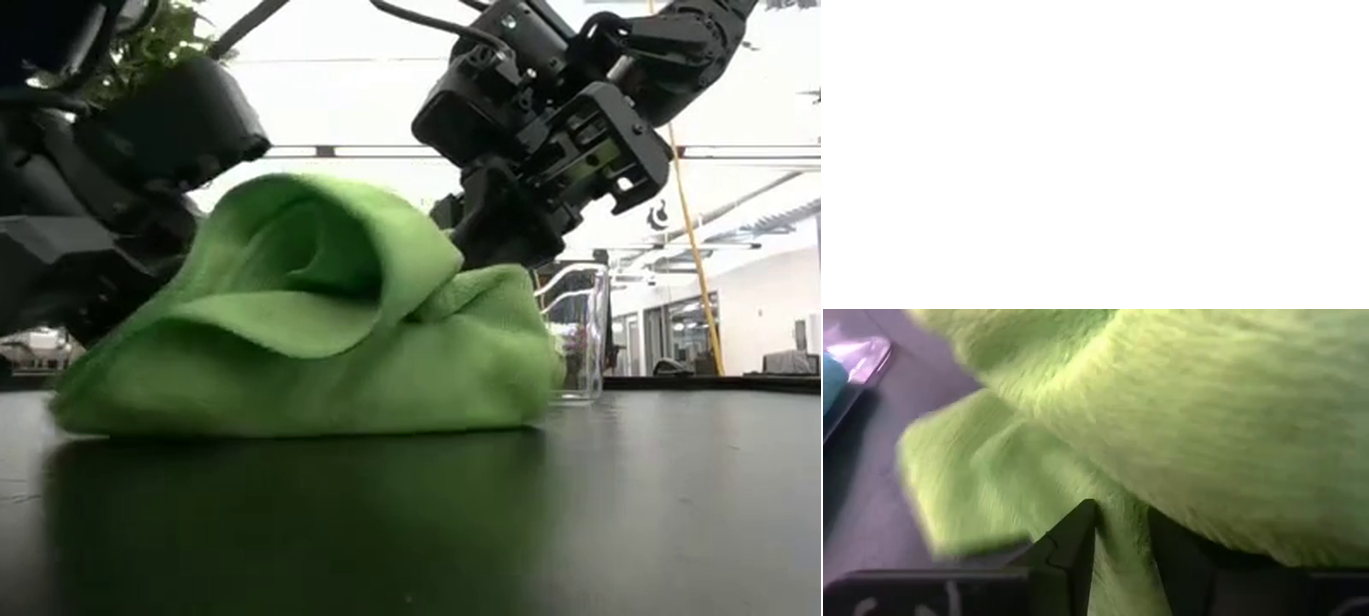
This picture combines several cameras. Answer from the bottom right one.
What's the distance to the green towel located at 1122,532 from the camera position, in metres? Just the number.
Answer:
0.102
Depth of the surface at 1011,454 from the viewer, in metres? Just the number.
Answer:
0.133
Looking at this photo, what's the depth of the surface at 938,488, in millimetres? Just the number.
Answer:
143
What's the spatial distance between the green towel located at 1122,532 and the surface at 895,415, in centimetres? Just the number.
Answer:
19.6
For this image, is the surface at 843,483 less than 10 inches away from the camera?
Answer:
yes
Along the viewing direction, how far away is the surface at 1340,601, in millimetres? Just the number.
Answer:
36
